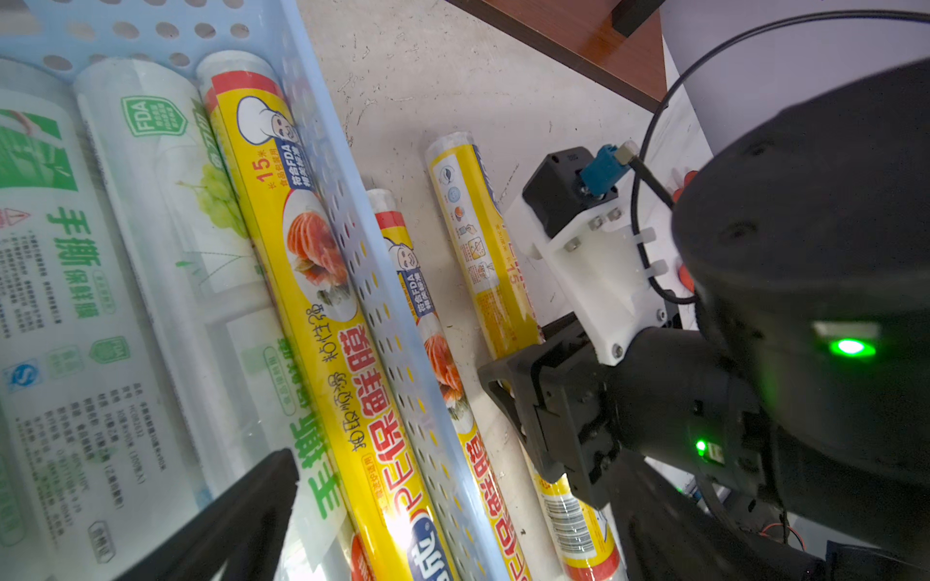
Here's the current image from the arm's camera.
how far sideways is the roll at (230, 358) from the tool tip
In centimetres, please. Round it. 10 cm left
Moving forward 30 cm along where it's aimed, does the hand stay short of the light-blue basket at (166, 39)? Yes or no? No
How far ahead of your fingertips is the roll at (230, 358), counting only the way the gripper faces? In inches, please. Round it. 2 in
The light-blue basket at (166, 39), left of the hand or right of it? Left
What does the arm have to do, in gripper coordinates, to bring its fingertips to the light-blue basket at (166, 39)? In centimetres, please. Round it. 14 cm left, 12 cm up, 12 cm forward
